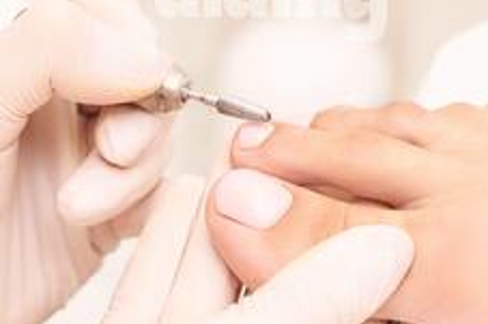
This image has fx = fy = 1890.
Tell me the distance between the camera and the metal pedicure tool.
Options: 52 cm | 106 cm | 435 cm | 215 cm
52 cm
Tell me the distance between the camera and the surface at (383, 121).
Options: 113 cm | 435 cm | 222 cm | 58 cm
58 cm
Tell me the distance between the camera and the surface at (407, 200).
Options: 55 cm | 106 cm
55 cm
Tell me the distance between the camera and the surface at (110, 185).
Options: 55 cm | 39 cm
55 cm
